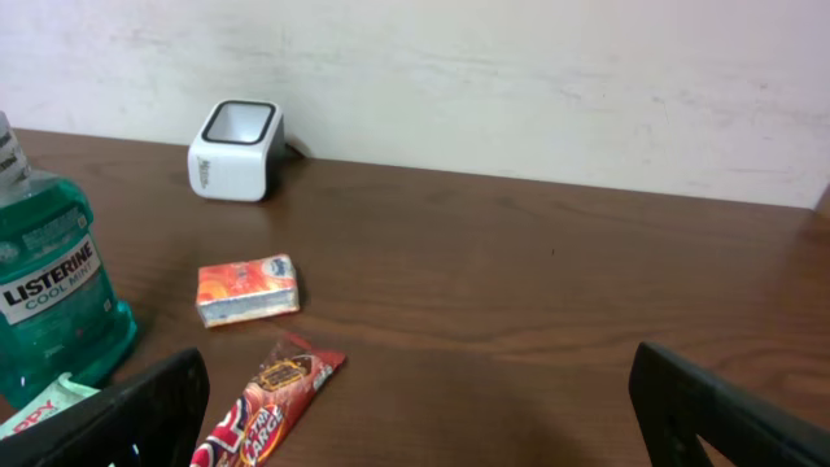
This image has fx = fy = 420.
**Question:** If the gripper moves 80 millimeters in the direction it points, is it still short of the green mouthwash bottle seen at (68, 324), or not? Write 1 for yes and 0 for no.
**Answer:** 1

**Question:** How much farther forward along the approach axis is the red candy bar seen at (298, 367) than the fingertips?
**Answer:** Approximately 138 millimeters.

**Question:** In the left-right direction, how far is the red candy bar seen at (298, 367) from the fingers?
**Answer:** I'd say 73 millimeters to the left.

**Question:** Does the green mouthwash bottle seen at (68, 324) appear on the left or right relative to the tool tip?
**Answer:** Left, as far as I can tell.

